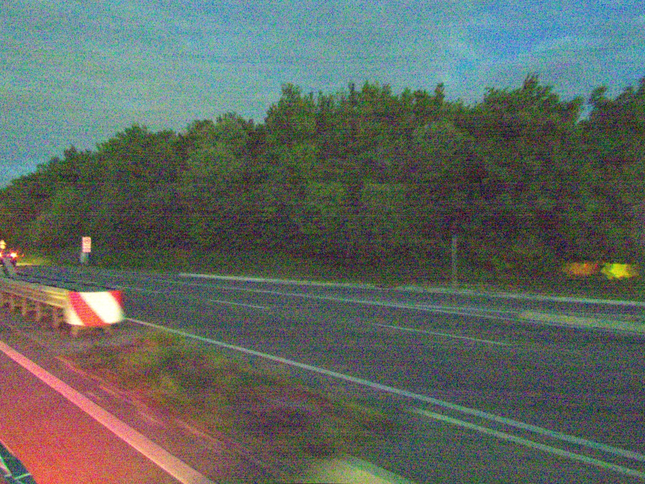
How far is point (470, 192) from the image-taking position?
24993 millimetres

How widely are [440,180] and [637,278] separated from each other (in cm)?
1107

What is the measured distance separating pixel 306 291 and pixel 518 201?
41.6 feet

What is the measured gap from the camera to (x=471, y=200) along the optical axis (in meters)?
23.7

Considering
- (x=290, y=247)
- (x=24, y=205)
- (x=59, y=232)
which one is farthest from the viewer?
(x=24, y=205)

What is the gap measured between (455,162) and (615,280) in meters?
11.4

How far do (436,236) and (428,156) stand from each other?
732cm

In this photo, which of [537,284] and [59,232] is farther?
[59,232]

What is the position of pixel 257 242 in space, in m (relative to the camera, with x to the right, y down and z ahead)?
(-4.74, 0.04, 29.21)

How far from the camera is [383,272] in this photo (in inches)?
941

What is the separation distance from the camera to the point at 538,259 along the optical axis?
21.6m

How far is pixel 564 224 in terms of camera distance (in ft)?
68.1

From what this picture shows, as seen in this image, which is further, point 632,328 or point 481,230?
point 481,230

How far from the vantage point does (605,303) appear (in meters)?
16.1

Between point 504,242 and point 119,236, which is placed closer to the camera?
point 504,242

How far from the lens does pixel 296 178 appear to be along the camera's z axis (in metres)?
29.4

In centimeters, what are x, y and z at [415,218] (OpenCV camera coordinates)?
(535, -134, 2330)

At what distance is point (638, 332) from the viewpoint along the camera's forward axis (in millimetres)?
8573

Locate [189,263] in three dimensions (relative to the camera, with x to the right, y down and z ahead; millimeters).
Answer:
(-11090, 1778, 33210)

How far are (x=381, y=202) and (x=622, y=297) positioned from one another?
1308cm

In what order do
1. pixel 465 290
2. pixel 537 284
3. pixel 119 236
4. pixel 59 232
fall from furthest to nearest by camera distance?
pixel 59 232
pixel 119 236
pixel 537 284
pixel 465 290

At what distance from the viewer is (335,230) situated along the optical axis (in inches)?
1011

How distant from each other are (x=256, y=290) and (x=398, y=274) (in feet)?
32.4
